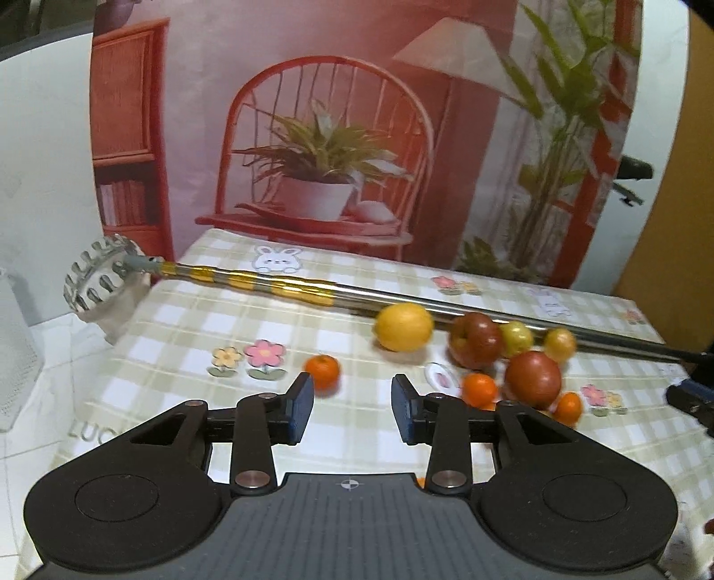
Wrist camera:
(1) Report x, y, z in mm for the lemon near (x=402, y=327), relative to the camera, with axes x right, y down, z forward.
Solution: (53, 26, 336)
